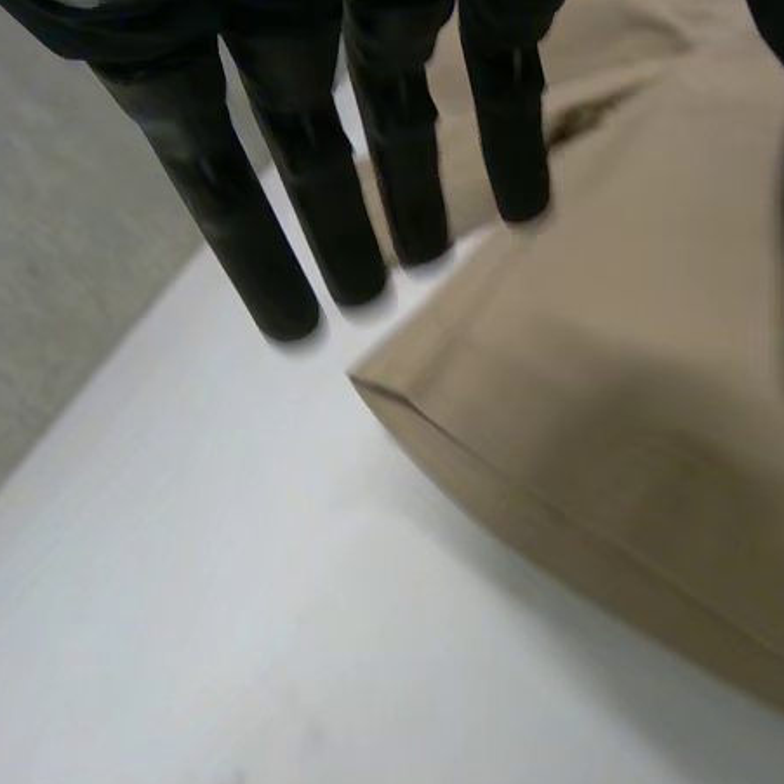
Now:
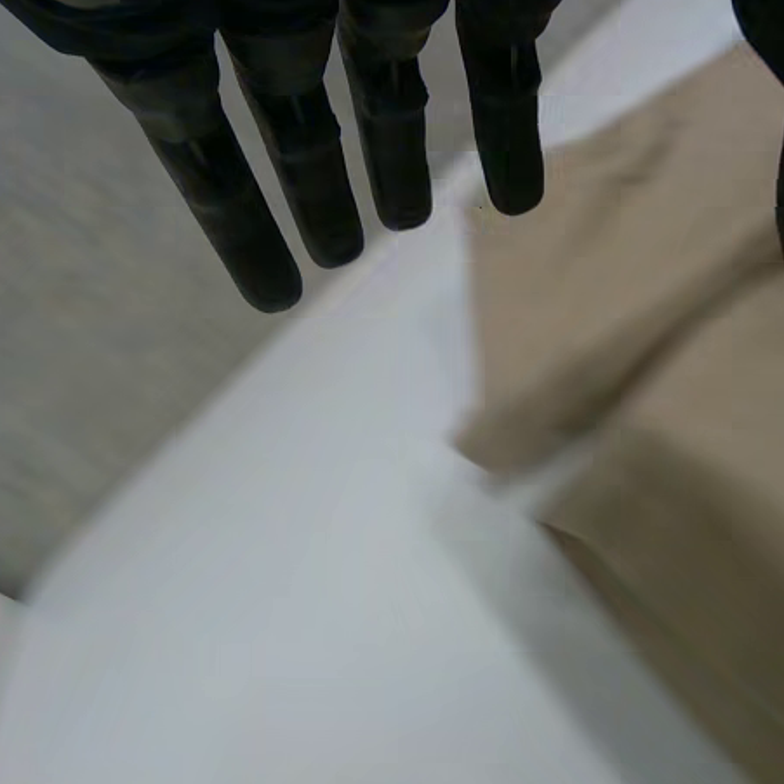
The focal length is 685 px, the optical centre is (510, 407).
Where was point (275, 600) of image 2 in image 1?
[156, 566]
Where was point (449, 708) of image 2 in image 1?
[317, 611]
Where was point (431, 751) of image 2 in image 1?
[303, 651]
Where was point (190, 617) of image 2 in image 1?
[75, 604]
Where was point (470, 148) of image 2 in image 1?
hidden
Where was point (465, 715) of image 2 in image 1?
[331, 613]
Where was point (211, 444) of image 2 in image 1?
[86, 443]
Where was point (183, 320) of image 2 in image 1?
[39, 324]
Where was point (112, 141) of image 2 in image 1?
out of view
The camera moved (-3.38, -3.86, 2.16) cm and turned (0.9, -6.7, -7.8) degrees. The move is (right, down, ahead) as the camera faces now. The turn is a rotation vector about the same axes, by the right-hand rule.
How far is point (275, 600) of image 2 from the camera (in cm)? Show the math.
In image 1: (156, 566)
Lens distortion: small
Corrected for the turn = (156, 566) rotated by (-0.9, 6.7, 7.8) degrees = (233, 527)
Shift in y = 527 − 600 = -73 px
Pixels from centre = 527 − 407 = 120 px
Depth = (focal length × move down − pixels from centre × move ahead) ÷ shift = (685 × (-3.86) − 120 × 2.16) ÷ (-73) = (-2644.1 − 259.2) ÷ (-73) = -2903.3 ÷ (-73) = 39.8 cm
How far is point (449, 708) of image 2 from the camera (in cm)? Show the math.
In image 1: (317, 611)
Lens distortion: small
Corrected for the turn = (317, 611) rotated by (-0.9, 6.7, 7.8) degrees = (374, 595)
Shift in y = 595 − 708 = -113 px
Pixels from centre = 595 − 407 = 188 px
Depth = (focal length × move down − pixels from centre × move ahead) ÷ shift = (685 × (-3.86) − 188 × 2.16) ÷ (-113) = (-2644.1 − 406.08) ÷ (-113) = -3050.18 ÷ (-113) = 27.0 cm
